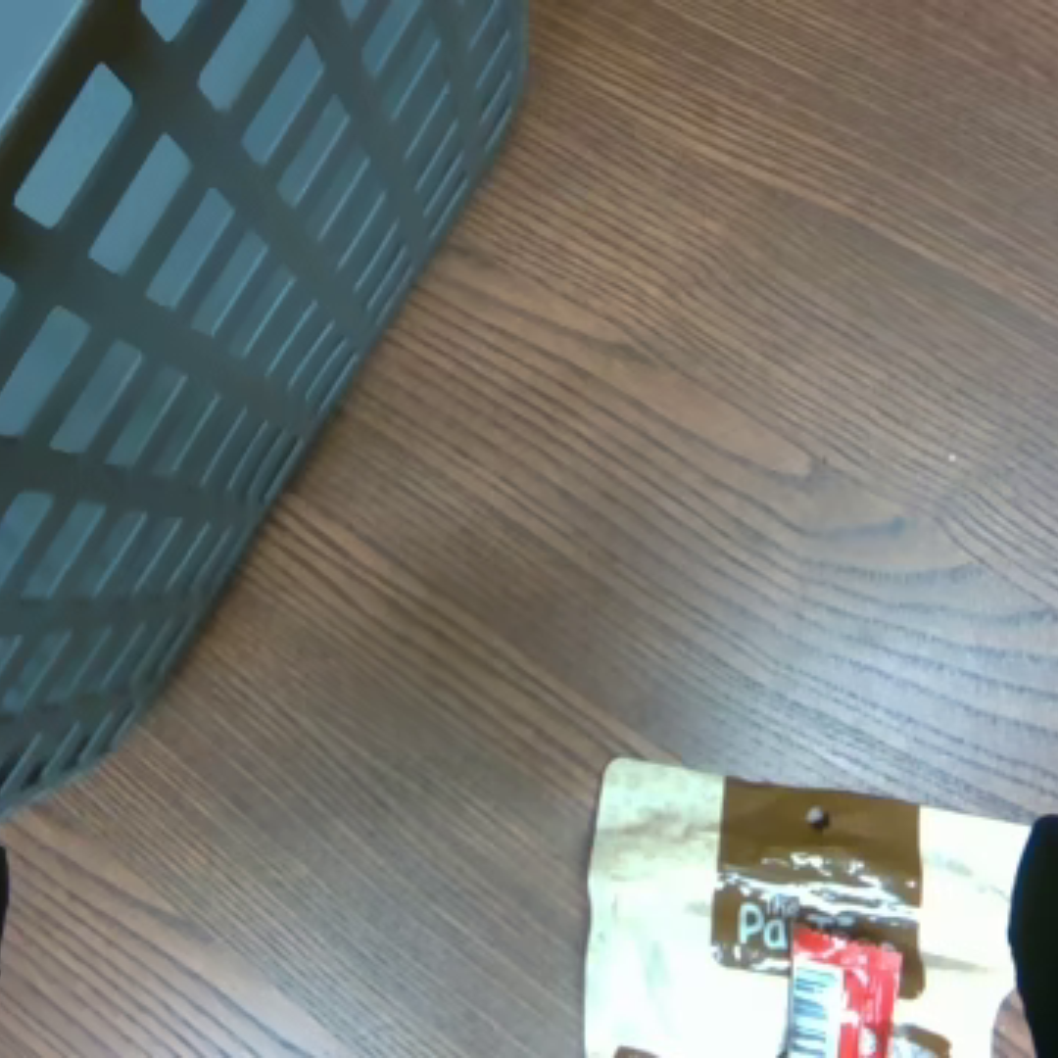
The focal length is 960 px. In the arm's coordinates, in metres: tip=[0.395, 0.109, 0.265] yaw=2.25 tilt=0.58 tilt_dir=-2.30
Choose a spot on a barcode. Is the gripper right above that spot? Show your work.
Barcode: pixel (818, 994)
Spot straight below the gripper: (572, 702)
Gap right in the picture ≈ 0.082 m
Gap up in the picture ≈ -0.092 m
Picture right, in the arm's axes = (cos(yaw), sin(yaw)) = (cos(2.25), sin(2.25)) = (-0.628, 0.778)
Picture up, in the arm's axes = (-sin(yaw), cos(yaw)) = (-0.778, -0.628)
Move = gap right · picture right + gap up · picture up = 0.082 · (-0.628, 0.778) + (-0.092) · (-0.778, -0.628) = (0.020, 0.122) m
Target = tip + move = (0.395, 0.109) + (0.020, 0.122) = (0.415, 0.231) m
Length of the move = √(0.020² + 0.122²) = 0.124 m
Lined up (within 0.02 m)? 0.124 ≥ 0.02, so no
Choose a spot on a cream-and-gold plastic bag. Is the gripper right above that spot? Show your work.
Cream-and-gold plastic bag: pixel (733, 856)
Spot straight below the gripper: (572, 702)
Gap right in the picture ≈ 0.057 m
Gap up in the picture ≈ -0.051 m
Picture right, in the arm's axes = (cos(yaw), sin(yaw)) = (cos(2.25), sin(2.25)) = (-0.628, 0.778)
Picture up, in the arm's axes = (-sin(yaw), cos(yaw)) = (-0.778, -0.628)
Move = gap right · picture right + gap up · picture up = 0.057 · (-0.628, 0.778) + (-0.051) · (-0.778, -0.628) = (0.004, 0.076) m
Target = tip + move = (0.395, 0.109) + (0.004, 0.076) = (0.399, 0.185) m
Length of the move = √(0.004² + 0.076²) = 0.076 m
Lined up (within 0.02 m)? 0.076 ≥ 0.02, so no
